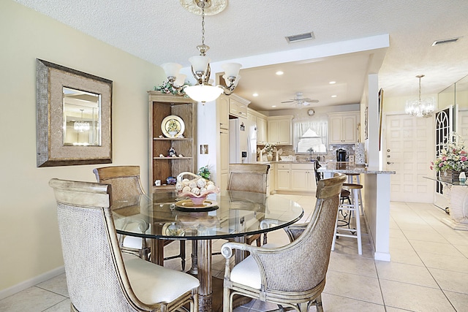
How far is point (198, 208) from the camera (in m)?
1.829
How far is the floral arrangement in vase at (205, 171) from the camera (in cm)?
357.0
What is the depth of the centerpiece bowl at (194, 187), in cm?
176.9
